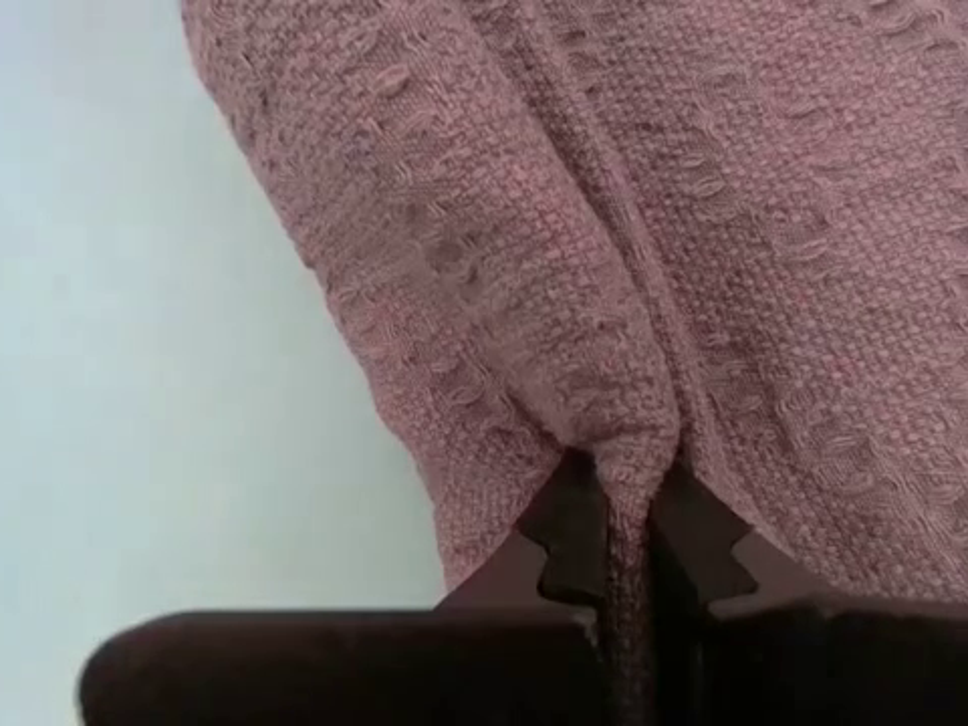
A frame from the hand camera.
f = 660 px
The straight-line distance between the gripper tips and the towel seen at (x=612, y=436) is 14 mm.
